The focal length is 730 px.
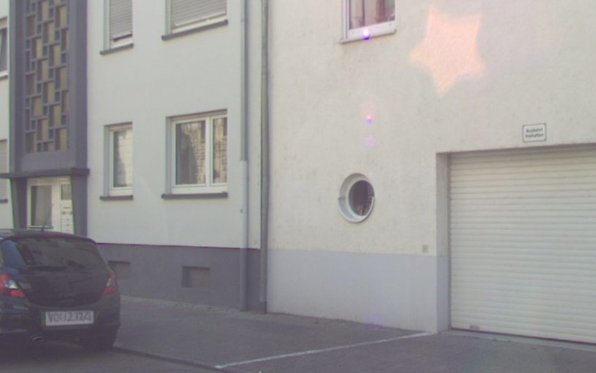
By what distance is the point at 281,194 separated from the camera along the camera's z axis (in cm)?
1128

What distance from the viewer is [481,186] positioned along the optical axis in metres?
9.22

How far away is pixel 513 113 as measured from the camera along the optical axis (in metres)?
8.57

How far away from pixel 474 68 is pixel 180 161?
21.2 feet

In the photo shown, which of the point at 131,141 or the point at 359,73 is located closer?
the point at 359,73

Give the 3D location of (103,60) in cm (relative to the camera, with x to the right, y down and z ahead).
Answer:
(-377, -239, 1482)

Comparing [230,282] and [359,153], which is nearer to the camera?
[359,153]

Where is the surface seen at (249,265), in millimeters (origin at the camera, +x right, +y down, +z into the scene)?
(-753, 1226, 11724)

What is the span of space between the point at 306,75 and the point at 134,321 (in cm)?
434

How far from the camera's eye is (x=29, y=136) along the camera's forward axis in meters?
16.9

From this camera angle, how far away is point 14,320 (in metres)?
8.10

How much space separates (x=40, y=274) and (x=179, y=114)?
17.4 feet

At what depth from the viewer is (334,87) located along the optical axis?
10.6m

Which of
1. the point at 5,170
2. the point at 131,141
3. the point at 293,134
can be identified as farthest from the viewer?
the point at 5,170

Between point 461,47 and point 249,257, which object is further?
point 249,257

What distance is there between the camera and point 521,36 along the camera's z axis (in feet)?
28.0

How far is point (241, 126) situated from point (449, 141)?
13.0 ft

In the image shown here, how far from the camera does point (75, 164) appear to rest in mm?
15031

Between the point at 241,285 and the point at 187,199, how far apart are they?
203cm

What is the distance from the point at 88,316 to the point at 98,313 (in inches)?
6.7

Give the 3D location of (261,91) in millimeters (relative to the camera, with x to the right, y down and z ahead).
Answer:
(-552, -1450, 11652)

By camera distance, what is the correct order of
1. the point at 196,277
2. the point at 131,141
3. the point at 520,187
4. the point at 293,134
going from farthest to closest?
1. the point at 131,141
2. the point at 196,277
3. the point at 293,134
4. the point at 520,187

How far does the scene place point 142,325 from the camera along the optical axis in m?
10.6
